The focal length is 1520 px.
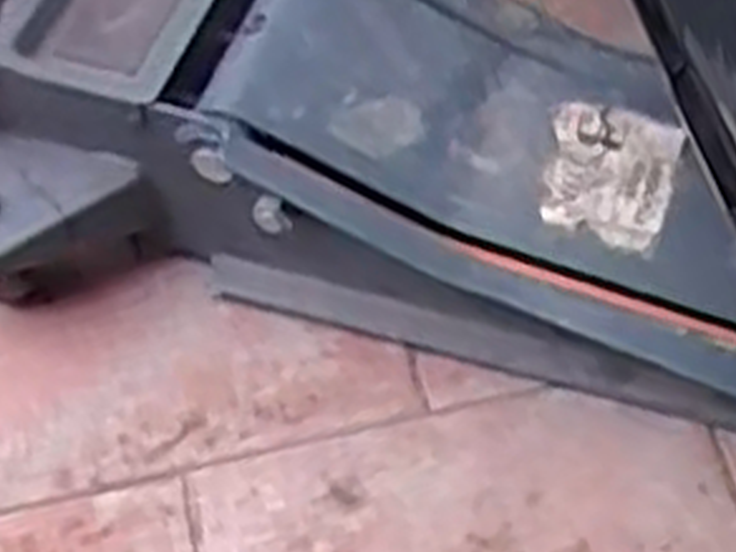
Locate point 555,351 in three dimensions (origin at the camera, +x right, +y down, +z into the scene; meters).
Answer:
(0.108, 0.043, 0.867)

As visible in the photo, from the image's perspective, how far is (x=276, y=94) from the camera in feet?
2.814

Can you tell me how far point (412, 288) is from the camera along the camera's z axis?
86.3cm

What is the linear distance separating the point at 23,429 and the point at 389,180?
0.828 ft

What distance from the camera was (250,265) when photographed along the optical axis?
90.6 cm

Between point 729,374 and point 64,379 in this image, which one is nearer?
point 729,374

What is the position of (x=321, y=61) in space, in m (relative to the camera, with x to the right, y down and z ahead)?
(-0.025, -0.119, 0.861)

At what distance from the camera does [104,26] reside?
85.7 centimetres

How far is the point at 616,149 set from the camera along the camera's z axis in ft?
2.867

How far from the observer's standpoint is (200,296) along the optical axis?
92.4 cm

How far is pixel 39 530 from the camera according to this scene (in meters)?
0.855

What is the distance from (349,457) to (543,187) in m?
0.188

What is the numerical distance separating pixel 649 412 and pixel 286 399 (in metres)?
0.210

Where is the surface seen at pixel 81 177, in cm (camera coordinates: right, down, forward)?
(-16.1, -5.5, 88.3)

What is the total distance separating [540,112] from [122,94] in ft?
0.772

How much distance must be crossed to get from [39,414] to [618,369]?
334mm

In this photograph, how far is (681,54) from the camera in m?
0.600

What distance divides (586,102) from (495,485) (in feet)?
0.751

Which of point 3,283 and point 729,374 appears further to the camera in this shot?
point 3,283

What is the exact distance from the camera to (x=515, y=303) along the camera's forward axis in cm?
83.5
